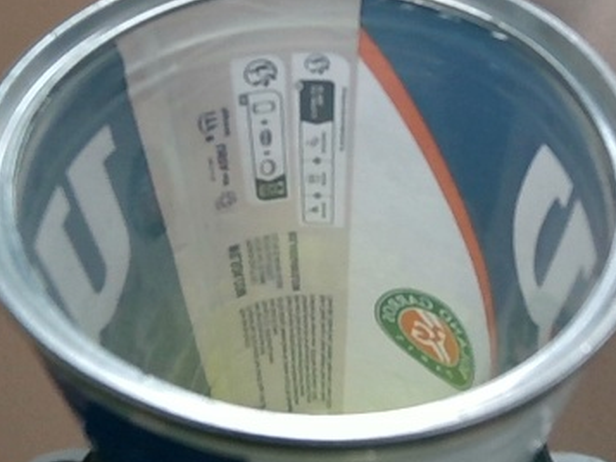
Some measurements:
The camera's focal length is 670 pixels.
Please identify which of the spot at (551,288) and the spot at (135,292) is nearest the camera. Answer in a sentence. Measured from the camera, the closer of the spot at (551,288) and the spot at (135,292) is the spot at (551,288).
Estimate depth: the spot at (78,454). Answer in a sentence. The range from the camera to the spot at (78,454) is 128 millimetres.
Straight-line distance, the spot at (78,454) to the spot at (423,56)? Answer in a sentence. distance from the spot at (78,454) to the spot at (423,56) is roughly 103 millimetres
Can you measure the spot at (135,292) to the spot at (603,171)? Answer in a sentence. The real-world distance between the spot at (135,292) and the spot at (603,171) is approximately 104 millimetres.
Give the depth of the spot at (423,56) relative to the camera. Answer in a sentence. From where the picture was taken, the spot at (423,56) is about 141 millimetres away.
